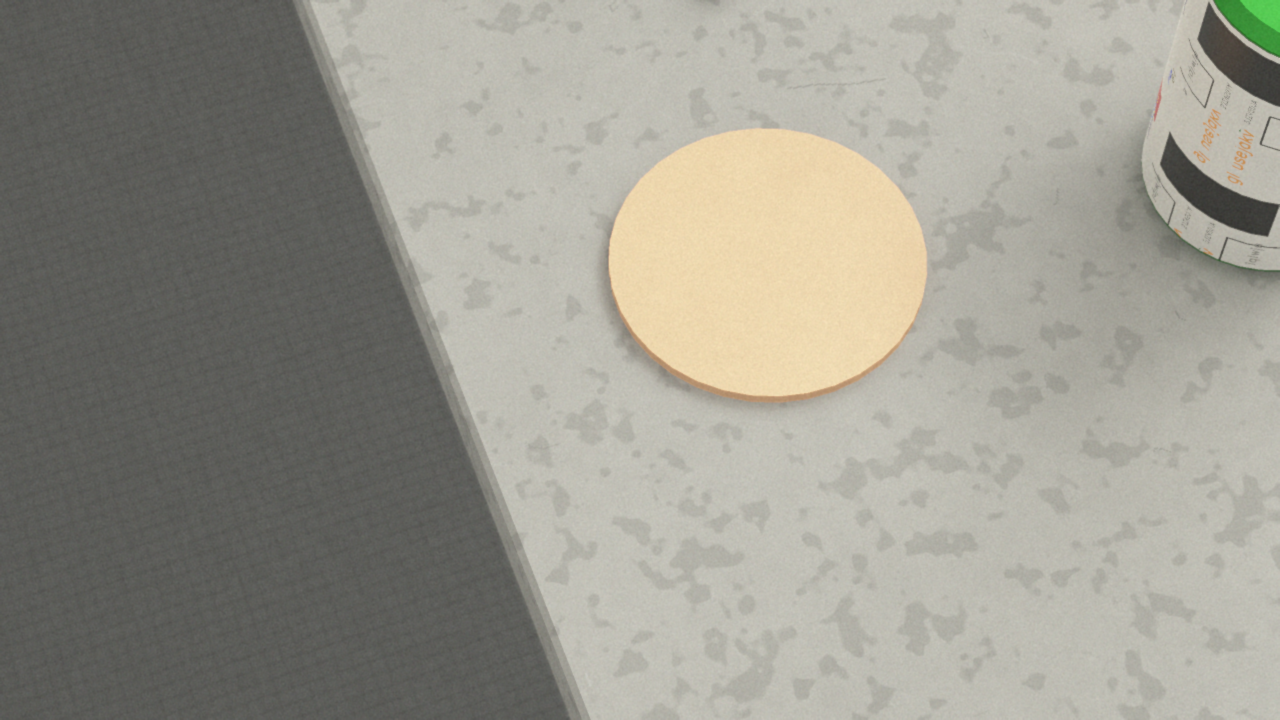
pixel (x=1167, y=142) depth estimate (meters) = 0.777
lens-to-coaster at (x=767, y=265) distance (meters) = 0.792
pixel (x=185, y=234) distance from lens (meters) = 1.885
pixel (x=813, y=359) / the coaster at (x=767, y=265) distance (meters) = 0.036
